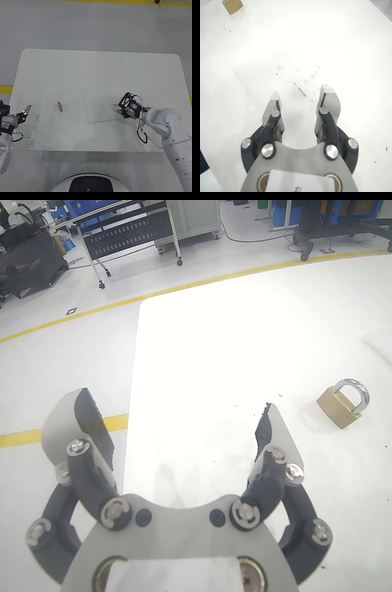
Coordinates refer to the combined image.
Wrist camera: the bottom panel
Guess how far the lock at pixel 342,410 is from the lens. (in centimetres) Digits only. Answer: 20.5
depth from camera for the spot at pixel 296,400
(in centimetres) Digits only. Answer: 24.4
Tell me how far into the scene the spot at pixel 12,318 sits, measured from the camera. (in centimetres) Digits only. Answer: 217.9
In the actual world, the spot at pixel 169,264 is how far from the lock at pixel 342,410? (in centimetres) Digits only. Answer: 265.6
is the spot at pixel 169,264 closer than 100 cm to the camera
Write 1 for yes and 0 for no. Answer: 0
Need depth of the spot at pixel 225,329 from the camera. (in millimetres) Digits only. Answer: 337
